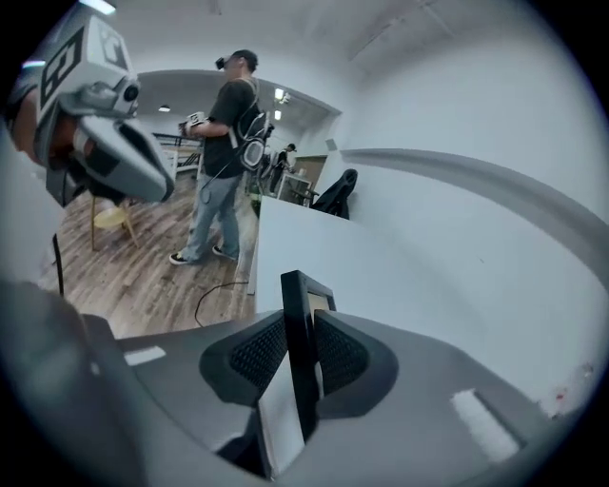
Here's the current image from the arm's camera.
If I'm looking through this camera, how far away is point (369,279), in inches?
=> 15.8 in
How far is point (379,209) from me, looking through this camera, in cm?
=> 135.8 cm
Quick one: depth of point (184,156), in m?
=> 3.817 m
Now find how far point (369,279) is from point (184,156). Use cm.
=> 648.7 cm
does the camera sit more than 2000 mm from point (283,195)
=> Yes
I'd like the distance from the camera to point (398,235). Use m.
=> 1.096 m
